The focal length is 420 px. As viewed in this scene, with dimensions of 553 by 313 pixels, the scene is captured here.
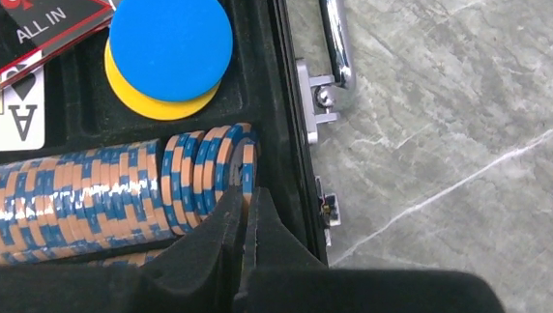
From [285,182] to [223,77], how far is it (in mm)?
55

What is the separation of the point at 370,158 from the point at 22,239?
151mm

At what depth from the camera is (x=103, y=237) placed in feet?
0.491

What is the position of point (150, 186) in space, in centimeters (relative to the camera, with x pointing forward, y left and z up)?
(14.8, 4.5, -1.1)

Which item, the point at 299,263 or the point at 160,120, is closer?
the point at 299,263

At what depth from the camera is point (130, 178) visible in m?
0.148

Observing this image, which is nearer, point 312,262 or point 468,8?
point 312,262

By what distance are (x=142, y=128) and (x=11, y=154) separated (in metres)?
0.052

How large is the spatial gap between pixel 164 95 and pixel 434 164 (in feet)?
0.437

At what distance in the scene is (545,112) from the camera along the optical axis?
21.6 centimetres

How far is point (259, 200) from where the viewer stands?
0.420ft

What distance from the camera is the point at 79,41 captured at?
173 mm

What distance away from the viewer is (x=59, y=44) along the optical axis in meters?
0.165

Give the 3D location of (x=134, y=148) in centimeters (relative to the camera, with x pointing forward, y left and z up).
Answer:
(15.6, 5.3, 0.3)

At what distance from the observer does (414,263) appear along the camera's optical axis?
209 millimetres

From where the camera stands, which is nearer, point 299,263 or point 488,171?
point 299,263

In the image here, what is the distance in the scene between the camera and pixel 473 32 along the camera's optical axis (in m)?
0.211

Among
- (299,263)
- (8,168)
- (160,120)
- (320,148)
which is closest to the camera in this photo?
(299,263)

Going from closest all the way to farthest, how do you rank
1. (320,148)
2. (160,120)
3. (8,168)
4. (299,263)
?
1. (299,263)
2. (8,168)
3. (160,120)
4. (320,148)

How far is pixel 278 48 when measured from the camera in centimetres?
15.9

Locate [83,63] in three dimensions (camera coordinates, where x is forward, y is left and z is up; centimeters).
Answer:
(17.4, 8.2, 4.0)

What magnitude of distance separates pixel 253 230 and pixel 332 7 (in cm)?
12.9

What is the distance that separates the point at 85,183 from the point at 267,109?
7.2cm
